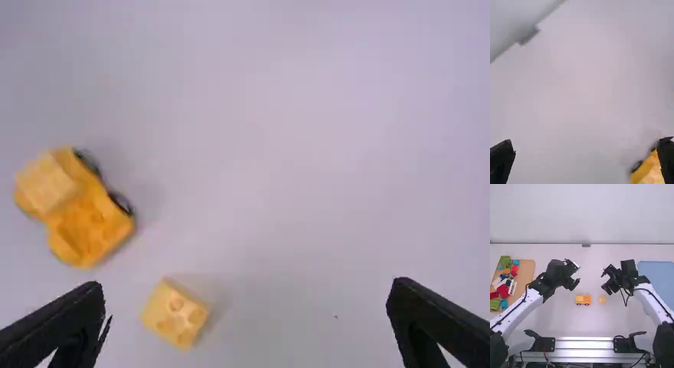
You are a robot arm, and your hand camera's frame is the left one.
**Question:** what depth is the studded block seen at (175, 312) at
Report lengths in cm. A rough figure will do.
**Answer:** 22 cm

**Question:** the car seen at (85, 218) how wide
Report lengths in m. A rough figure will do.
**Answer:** 0.05 m

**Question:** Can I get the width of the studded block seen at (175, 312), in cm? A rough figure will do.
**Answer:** 5 cm

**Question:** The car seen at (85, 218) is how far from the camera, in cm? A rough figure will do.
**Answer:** 23 cm

